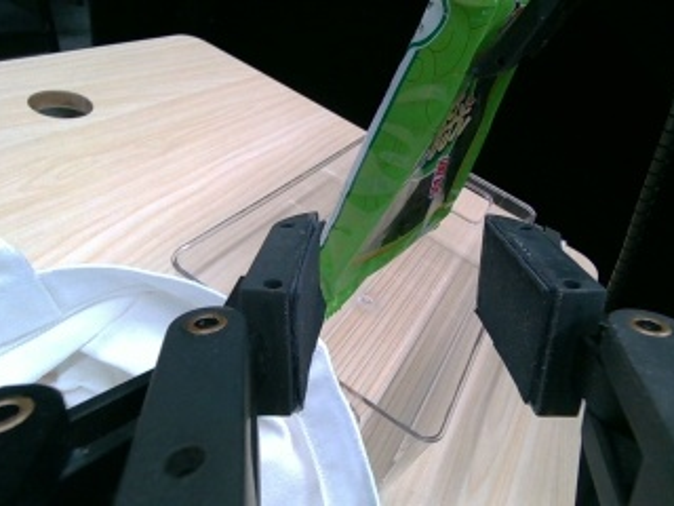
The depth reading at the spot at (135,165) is 39.6 cm.
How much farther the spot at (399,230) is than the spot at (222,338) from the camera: 13.0 cm.
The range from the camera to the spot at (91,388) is 21.7 cm.
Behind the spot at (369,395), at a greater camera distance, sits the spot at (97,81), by 17.6 cm.
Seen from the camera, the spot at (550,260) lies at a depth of 8.7 cm.
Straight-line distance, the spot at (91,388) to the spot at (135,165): 23.2 cm.
